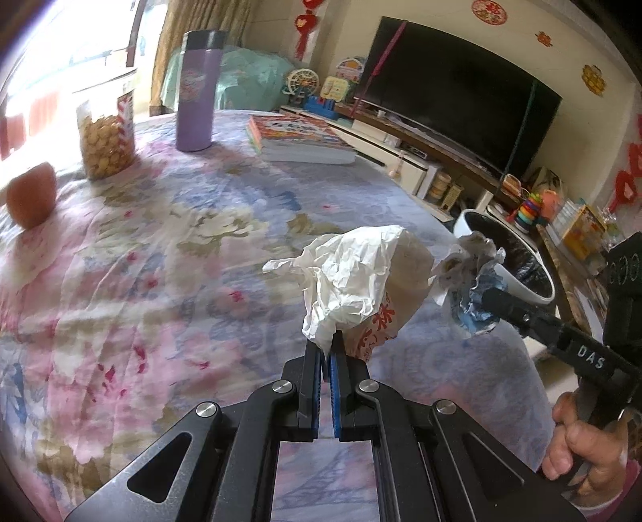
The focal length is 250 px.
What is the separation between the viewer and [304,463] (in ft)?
0.346

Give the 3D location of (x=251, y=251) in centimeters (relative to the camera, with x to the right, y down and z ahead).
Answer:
(-5.6, -2.0, 19.2)

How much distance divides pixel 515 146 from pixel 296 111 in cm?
134.6

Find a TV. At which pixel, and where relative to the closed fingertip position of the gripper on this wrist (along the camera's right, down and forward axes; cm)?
(458, 88), offset (74.1, -107.0, 79.5)

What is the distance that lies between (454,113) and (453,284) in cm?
142.7

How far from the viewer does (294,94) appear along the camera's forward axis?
54.32 inches

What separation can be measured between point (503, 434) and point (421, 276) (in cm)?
16.2

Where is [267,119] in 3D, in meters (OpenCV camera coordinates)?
(-0.101, -0.284, 0.379)

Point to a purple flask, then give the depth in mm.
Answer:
[197,92], 235 mm

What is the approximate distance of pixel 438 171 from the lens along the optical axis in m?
1.180

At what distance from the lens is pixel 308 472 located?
102 millimetres

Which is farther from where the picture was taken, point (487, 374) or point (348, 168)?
point (348, 168)

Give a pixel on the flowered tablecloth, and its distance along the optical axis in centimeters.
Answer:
(141, 261), 15.6 centimeters

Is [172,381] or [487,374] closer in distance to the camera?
[172,381]

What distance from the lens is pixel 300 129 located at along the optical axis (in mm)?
366

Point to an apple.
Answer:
[32, 193]

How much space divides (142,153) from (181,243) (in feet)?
0.813

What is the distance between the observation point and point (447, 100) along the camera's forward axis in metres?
1.004

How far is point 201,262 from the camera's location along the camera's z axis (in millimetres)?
172

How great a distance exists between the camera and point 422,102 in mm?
1093

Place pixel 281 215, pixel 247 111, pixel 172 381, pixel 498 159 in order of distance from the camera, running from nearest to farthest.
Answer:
pixel 172 381 → pixel 281 215 → pixel 247 111 → pixel 498 159
